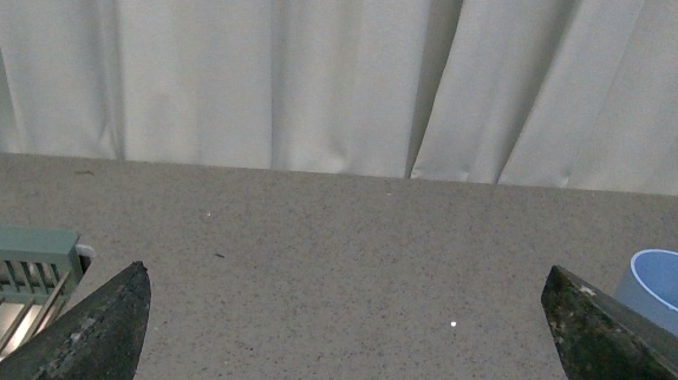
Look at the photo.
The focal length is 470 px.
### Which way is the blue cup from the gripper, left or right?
Right.

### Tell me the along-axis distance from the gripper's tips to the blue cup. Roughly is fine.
193 millimetres.

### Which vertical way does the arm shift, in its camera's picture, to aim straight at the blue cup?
Down.

